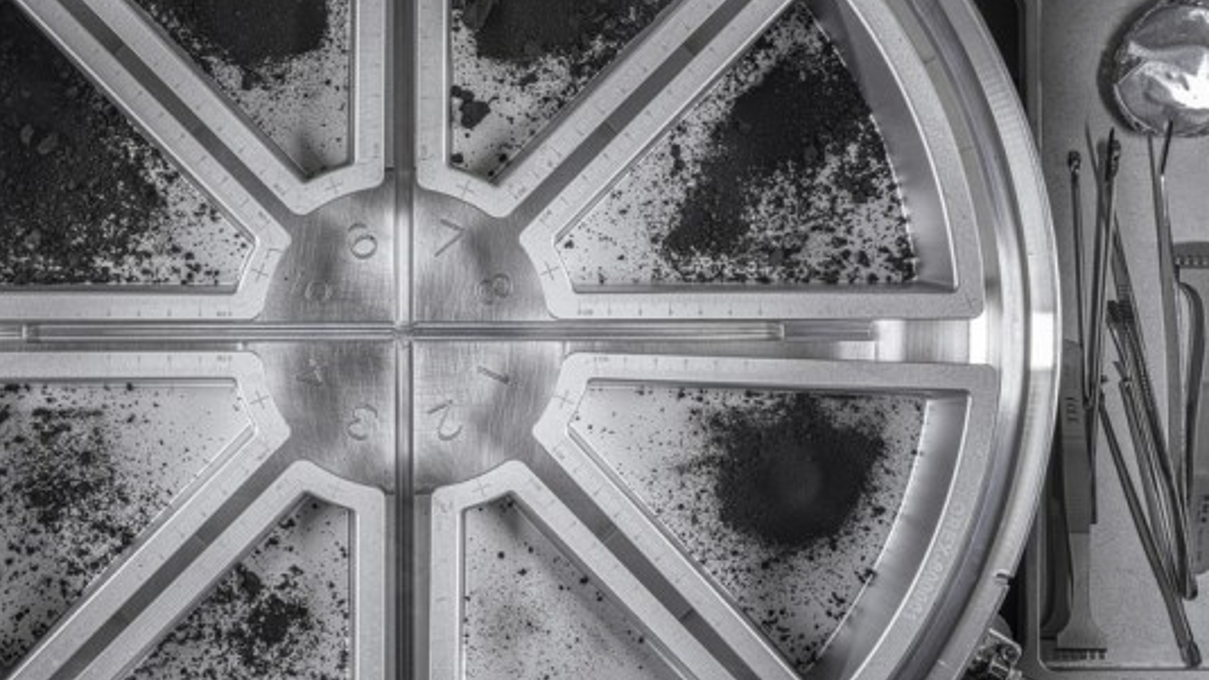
To fit around the thin metal probe seen at (1151, 410), the fingers should spread 0.2 inches.
